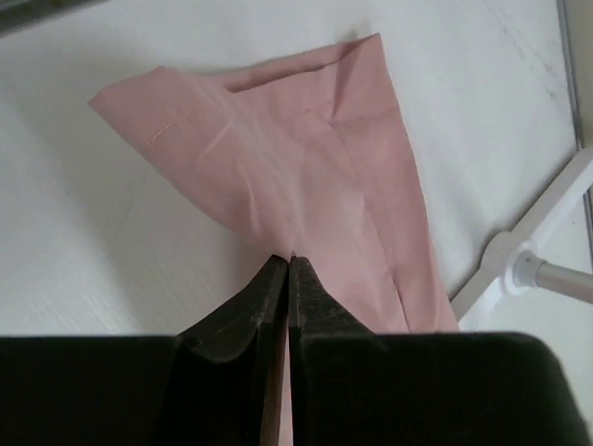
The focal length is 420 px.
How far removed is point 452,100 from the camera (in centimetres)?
33.0

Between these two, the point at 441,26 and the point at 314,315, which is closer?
the point at 314,315

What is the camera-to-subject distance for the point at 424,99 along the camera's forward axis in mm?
316

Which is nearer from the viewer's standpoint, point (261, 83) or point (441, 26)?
point (261, 83)

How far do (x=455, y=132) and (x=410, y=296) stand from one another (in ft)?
0.45

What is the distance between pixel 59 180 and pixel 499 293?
355mm

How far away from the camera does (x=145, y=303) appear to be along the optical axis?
23.9 centimetres

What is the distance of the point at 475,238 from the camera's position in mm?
374

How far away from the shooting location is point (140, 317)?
23.9cm

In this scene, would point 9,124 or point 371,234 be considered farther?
point 371,234

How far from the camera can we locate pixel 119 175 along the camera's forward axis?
8.69 inches

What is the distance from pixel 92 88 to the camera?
0.682 feet

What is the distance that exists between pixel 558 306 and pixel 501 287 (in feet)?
0.51

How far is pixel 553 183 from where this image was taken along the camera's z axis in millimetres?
418

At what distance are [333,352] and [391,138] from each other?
286 millimetres

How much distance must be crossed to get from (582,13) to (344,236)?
0.35 m

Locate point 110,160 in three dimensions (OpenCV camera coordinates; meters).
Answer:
(-0.096, -0.032, 0.217)

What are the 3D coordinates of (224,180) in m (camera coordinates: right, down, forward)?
(-0.032, -0.019, 0.185)

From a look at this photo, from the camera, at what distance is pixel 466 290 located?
1.224 ft

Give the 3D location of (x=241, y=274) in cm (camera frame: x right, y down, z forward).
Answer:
(-3.5, 3.3, 26.5)

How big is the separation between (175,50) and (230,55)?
0.03m

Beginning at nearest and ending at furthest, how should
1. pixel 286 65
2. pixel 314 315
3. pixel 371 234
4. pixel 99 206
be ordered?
pixel 314 315 < pixel 99 206 < pixel 286 65 < pixel 371 234

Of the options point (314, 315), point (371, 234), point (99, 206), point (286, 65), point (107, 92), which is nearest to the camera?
point (314, 315)
